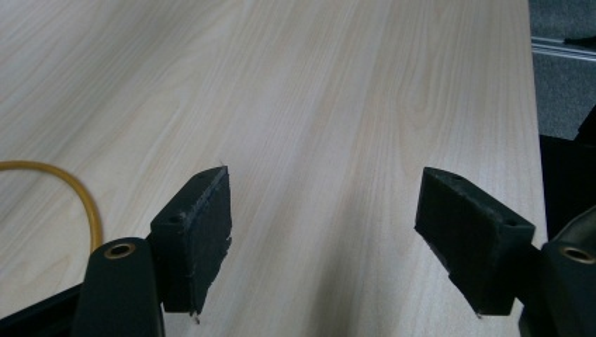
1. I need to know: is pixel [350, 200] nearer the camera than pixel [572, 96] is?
Yes
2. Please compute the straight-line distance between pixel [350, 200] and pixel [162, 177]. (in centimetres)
Roughly 11.4 cm
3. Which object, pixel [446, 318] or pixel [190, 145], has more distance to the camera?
Pixel [190, 145]
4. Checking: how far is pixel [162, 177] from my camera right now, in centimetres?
Roughly 18.7 cm
